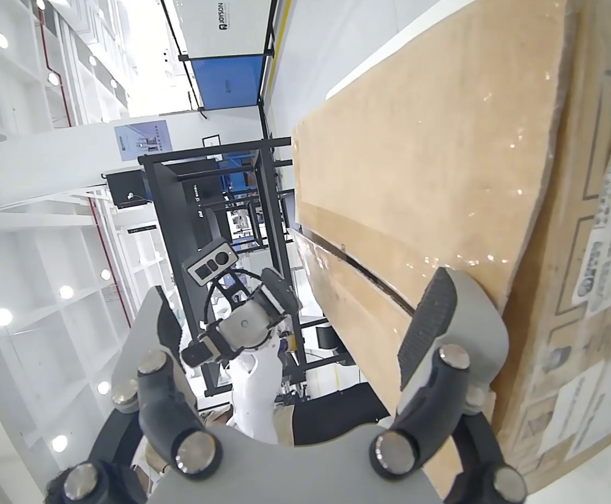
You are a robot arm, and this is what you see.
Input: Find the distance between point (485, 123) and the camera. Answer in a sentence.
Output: In this image, the depth of point (485, 123) is roughly 7.6 cm.
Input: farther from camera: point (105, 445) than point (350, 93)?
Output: nope
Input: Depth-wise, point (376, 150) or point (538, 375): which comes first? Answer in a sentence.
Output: Comparing how far point (376, 150) and point (538, 375) are from the camera, the nearer is point (538, 375).
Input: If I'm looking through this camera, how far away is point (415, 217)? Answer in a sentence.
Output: From where the picture was taken, point (415, 217) is about 11.8 cm away.
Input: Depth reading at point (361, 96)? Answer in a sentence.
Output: From the lens, point (361, 96) is about 14.9 cm away.
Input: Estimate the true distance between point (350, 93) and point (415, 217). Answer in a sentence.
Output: The vector from point (350, 93) to point (415, 217) has a length of 9.5 cm.
